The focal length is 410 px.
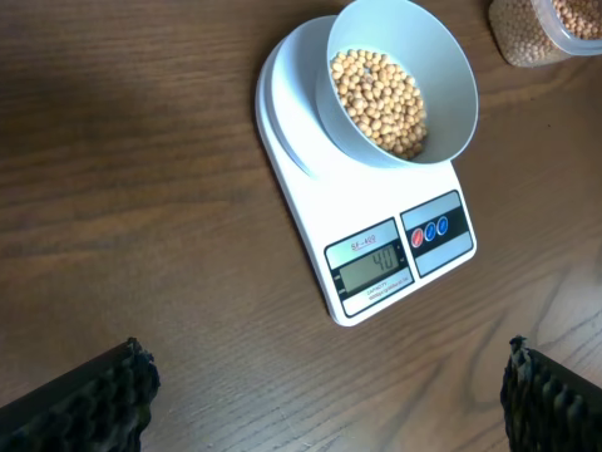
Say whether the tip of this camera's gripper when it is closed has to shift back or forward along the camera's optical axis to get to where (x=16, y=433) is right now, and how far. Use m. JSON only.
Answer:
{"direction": "back", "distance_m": 0.031}

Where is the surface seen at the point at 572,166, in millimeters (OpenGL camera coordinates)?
(318, 70, -450)

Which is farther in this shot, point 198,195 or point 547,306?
point 547,306

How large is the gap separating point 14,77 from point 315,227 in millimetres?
208

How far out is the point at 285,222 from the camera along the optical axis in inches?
12.08

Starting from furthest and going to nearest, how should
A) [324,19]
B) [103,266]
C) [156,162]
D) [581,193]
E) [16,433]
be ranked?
[581,193] > [324,19] > [156,162] > [103,266] > [16,433]

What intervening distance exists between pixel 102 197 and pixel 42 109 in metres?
0.064

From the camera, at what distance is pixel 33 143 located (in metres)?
0.257

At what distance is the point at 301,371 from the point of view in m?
0.292

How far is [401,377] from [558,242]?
243 millimetres

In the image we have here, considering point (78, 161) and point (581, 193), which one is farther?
point (581, 193)

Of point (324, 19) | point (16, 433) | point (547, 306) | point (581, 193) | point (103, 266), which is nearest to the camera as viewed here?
point (16, 433)

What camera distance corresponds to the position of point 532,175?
0.420 meters

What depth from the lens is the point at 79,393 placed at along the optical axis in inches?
3.10

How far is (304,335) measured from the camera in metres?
0.296

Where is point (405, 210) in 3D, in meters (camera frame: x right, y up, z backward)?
(0.084, 0.013, -0.322)

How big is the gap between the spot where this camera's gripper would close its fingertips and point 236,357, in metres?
0.196

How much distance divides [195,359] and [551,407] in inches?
8.95

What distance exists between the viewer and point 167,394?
25.9 cm

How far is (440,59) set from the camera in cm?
29.9

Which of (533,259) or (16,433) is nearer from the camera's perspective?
(16,433)

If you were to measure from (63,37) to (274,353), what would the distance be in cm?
25.1

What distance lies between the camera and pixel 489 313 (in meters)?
0.364

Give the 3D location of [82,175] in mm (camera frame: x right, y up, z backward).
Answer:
(-135, 32, -263)

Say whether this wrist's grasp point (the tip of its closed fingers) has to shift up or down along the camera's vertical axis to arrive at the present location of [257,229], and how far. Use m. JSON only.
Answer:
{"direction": "up", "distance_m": 0.031}

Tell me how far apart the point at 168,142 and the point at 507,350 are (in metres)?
0.341

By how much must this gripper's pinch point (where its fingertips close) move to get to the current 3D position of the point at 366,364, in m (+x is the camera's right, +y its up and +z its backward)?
(0.044, -0.073, -0.216)
